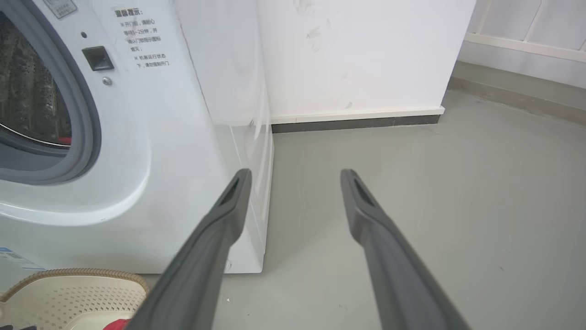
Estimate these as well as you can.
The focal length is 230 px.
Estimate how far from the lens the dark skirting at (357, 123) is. 93.8 centimetres
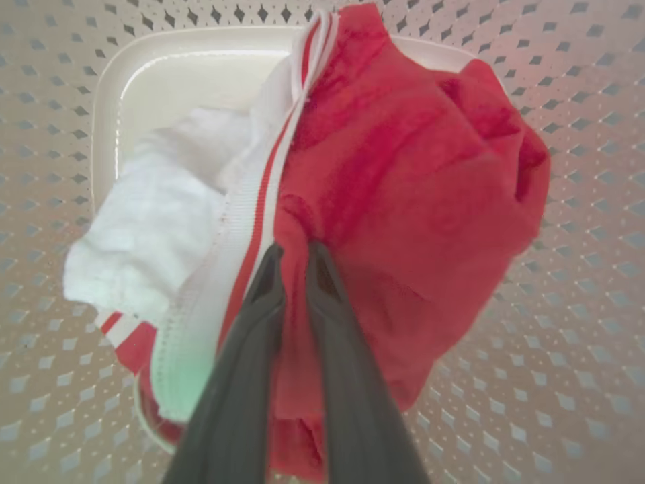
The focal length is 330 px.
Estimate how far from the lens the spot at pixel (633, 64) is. 13.7 centimetres
